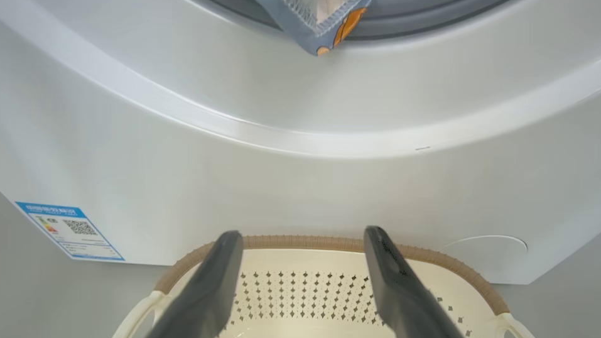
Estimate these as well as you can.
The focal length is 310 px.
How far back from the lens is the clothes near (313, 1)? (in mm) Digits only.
168
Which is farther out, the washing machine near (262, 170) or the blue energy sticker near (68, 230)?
blue energy sticker
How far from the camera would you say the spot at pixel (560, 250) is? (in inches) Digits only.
12.1
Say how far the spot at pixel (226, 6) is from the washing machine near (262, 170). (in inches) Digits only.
4.4
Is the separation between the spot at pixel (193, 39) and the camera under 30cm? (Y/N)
Y
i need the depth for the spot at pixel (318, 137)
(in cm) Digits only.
23.1
